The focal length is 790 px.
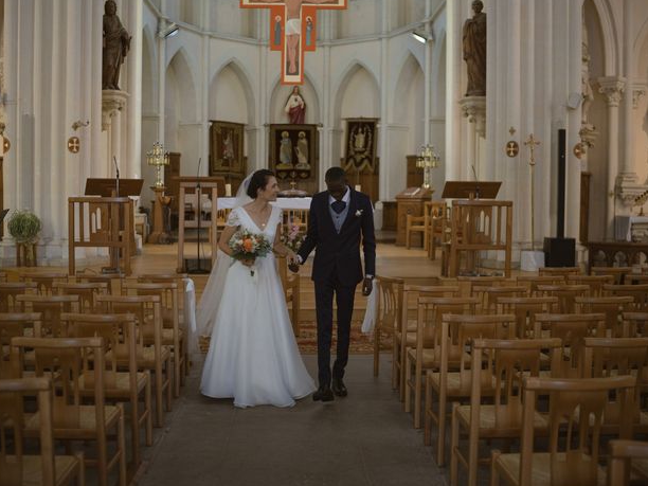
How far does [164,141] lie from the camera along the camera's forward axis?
71.9ft

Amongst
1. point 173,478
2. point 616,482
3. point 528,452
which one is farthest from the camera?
point 173,478

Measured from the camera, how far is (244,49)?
23.9m

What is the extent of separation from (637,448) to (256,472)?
228cm

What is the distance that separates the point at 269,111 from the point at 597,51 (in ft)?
37.6

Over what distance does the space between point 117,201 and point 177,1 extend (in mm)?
14227

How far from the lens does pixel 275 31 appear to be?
19542 mm

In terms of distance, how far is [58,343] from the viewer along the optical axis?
3182mm

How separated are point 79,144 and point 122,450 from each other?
943cm

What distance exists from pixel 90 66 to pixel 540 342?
35.8 ft

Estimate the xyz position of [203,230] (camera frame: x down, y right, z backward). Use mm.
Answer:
(-333, -3148, -20589)

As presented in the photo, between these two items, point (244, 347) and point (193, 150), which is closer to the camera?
point (244, 347)

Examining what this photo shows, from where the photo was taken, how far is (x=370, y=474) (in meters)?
3.94

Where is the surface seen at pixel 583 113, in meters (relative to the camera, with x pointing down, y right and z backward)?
(-2.52, 5.07, -15.33)

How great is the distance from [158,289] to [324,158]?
18793mm

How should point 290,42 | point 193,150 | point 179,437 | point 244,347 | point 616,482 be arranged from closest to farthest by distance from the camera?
point 616,482 → point 179,437 → point 244,347 → point 290,42 → point 193,150

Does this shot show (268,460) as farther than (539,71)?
No

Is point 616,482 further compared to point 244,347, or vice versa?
point 244,347

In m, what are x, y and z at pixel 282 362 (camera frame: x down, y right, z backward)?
(0.84, -0.29, -5.49)

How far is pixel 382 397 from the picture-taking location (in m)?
5.59

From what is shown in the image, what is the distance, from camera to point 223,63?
2345 cm

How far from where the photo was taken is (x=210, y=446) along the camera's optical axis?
172 inches

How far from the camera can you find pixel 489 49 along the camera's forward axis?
42.4ft
